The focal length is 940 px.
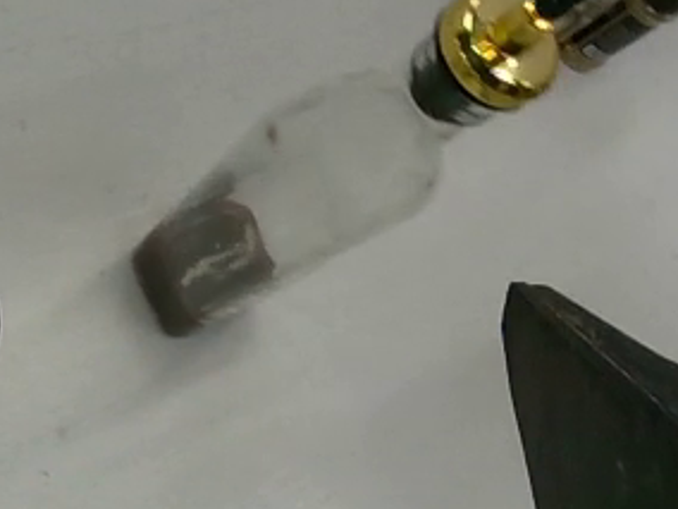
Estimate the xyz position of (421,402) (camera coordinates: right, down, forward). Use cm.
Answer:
(4.4, 8.0, 51.8)

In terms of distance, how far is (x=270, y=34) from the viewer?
1.758ft

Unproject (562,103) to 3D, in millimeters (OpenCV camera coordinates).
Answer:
(147, -100, 625)

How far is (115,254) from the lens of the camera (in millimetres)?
462

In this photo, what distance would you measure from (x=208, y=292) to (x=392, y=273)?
0.151 meters

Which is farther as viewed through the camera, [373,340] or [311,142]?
[373,340]

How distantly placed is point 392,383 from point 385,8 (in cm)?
23.2

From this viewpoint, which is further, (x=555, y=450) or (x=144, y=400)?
(x=144, y=400)

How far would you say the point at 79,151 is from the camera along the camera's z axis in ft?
1.529

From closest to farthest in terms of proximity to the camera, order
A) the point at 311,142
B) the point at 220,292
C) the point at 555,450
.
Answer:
the point at 555,450 → the point at 311,142 → the point at 220,292

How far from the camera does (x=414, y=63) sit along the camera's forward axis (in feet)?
0.860

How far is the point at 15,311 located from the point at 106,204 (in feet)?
0.232

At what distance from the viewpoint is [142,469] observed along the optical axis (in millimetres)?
441

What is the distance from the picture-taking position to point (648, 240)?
0.627 m

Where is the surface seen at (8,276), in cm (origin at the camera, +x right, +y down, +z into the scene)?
(-15.6, 1.0, 43.5)

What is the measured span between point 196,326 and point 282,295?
0.060 metres

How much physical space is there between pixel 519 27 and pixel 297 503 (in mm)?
300

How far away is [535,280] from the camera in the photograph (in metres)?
0.576

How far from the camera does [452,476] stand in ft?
1.691

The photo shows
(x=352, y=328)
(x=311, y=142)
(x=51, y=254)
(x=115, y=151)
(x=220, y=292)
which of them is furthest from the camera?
(x=352, y=328)

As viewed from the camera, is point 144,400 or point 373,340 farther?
point 373,340

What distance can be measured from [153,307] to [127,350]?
0.025 m

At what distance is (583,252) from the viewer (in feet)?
1.964
